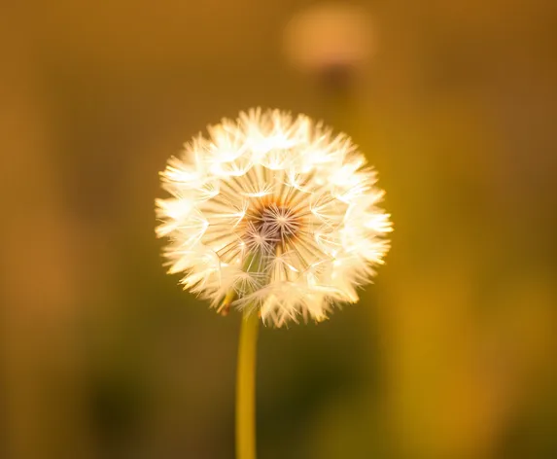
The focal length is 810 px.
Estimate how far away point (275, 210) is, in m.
0.15
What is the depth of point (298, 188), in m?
0.15
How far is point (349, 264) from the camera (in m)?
0.15
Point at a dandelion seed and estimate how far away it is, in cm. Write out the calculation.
Position in the image: (272, 216)
Endpoints: (163, 187), (387, 247)
Size in the image = √((387 - 163)² + (247 - 187)²) = 232 px
True size ≈ 4.4 cm
Distance from the camera = focal length × true size / size in the image = 810 × 4.4 / 232 = 15.4 cm
